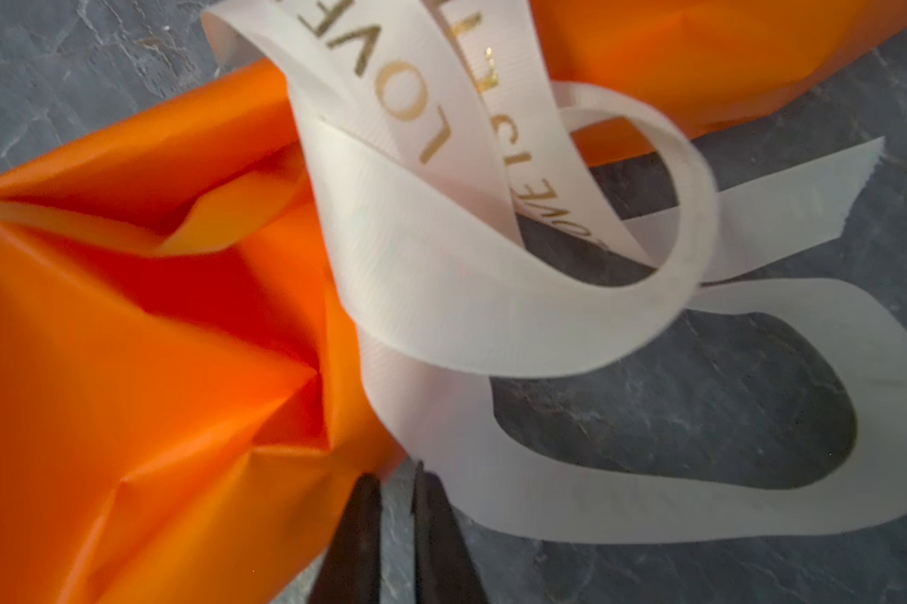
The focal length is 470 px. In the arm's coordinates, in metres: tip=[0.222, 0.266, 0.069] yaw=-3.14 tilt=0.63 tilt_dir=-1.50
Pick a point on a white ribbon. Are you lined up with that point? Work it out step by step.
White ribbon: pixel (436, 119)
Going straight down, the gripper lands at: (398, 430)
Gap right in the picture ~ 0.009 m
Gap up in the picture ~ 0.066 m
Picture right, in the arm's axes = (cos(yaw), sin(yaw)) = (cos(-3.14), sin(-3.14)) = (-1.000, -0.002)
Picture up, in the arm's axes = (-sin(yaw), cos(yaw)) = (0.002, -1.000)
Move = gap right * picture right + gap up * picture up = 0.009 * (-1.000, -0.002) + 0.066 * (0.002, -1.000) = (-0.009, -0.066) m
New position = tip + move = (0.222, 0.266) + (-0.009, -0.066) = (0.213, 0.200) m
Length of the move = sqrt((-0.009)**2 + (-0.066)**2) = 0.067 m
Lined up (within 0.02 m)? 0.067 >= 0.02, so no
